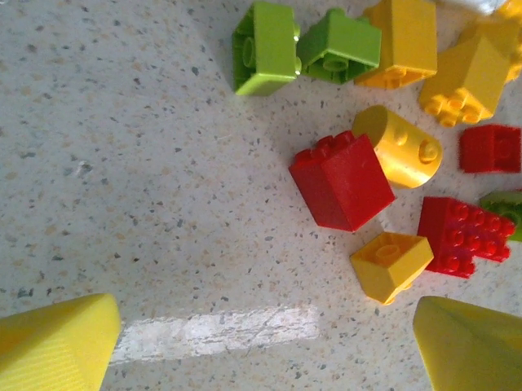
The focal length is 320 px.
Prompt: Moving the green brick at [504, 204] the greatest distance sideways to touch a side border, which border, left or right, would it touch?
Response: left

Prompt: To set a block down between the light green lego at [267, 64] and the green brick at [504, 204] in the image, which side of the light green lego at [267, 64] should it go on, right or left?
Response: right

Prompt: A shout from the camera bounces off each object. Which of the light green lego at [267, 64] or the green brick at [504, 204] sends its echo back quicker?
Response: the light green lego

